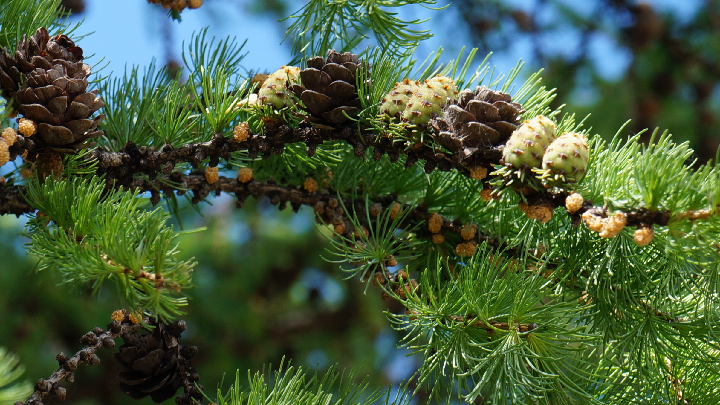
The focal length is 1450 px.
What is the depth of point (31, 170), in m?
0.360
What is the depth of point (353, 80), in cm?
36.0
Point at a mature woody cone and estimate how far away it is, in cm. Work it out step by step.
Position in the image: (51, 88)
Edge pixels: (22, 41), (82, 141)
Span in the image = √((82 − 22)² + (141 − 41)²) = 117 px
Real span ≈ 2.8 cm
Depth = focal length × real span ÷ span in the image = 1450 × 2.8 ÷ 117 = 34.7 cm
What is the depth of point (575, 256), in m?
0.358
